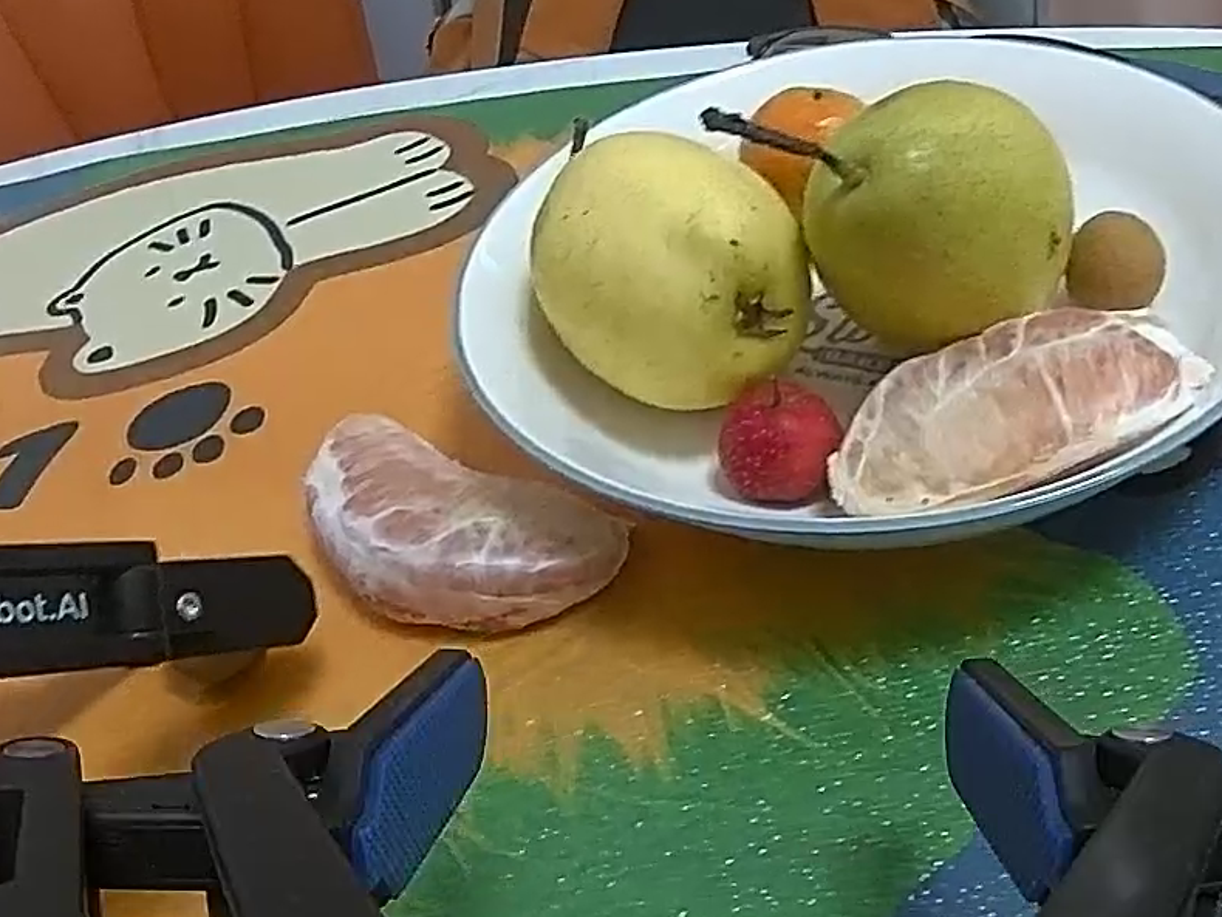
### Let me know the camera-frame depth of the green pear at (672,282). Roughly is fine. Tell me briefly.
Around 240mm.

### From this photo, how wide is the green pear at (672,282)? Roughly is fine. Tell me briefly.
About 66mm across.

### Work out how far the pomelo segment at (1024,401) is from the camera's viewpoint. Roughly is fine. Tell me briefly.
It's roughly 221mm from the lens.

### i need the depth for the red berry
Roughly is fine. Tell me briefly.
Close to 236mm.

